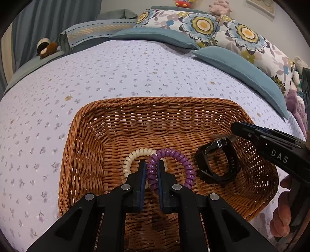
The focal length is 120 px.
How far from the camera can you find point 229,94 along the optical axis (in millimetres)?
354

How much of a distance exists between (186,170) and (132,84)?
0.855 ft

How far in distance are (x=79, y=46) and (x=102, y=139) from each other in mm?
883

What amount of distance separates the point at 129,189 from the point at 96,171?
0.260 ft

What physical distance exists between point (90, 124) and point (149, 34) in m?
0.71

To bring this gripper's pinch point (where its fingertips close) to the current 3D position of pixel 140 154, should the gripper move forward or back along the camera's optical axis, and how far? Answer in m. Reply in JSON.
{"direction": "forward", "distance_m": 0.023}

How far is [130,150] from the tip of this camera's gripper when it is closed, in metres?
0.05

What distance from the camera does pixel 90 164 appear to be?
0.412 ft

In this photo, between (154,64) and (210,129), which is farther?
(154,64)

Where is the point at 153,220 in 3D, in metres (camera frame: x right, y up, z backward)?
(0.001, -0.103, -0.113)

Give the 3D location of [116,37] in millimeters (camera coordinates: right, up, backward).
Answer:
(-272, 723, -673)

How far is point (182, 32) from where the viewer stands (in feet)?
1.91

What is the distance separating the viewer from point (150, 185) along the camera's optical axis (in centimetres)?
11.2

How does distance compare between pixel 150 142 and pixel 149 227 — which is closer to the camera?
pixel 149 227

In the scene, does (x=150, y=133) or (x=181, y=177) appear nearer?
(x=181, y=177)

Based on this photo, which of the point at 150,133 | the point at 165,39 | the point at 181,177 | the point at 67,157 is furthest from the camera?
the point at 165,39

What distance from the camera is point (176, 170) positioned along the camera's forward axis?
0.15 m

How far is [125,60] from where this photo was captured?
1.382ft

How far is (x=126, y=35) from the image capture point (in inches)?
24.54

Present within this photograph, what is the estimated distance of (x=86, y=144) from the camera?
13.2 cm

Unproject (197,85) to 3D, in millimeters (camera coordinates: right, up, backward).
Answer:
(154, 160, -366)

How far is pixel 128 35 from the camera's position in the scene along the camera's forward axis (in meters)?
0.62

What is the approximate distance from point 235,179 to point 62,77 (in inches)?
22.51

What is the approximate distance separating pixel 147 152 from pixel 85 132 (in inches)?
3.31

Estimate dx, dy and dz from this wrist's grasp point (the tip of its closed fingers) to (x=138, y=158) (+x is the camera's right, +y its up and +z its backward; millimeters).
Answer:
(-18, 1, -26)

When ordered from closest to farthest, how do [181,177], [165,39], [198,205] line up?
[198,205], [181,177], [165,39]

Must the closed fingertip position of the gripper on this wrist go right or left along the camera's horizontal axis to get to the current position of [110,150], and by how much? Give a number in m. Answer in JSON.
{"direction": "left", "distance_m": 0.060}
